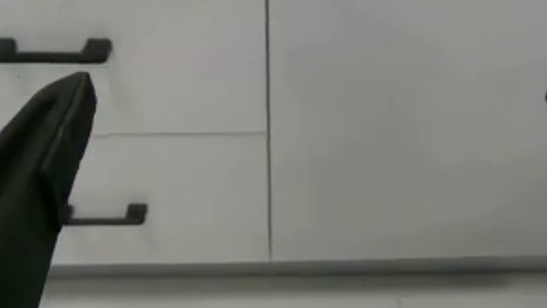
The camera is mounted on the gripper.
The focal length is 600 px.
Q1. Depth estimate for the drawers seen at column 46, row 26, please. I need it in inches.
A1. Roughly 19.9 in from the viewpoint.

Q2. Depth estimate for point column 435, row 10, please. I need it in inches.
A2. 19.9 in from the camera.

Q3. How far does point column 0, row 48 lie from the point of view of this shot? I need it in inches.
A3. 19.8 in.

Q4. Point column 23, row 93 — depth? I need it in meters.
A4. Depth: 0.551 m.

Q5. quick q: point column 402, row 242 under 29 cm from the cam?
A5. no

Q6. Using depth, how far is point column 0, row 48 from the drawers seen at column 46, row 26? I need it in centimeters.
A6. About 4.2 cm apart.

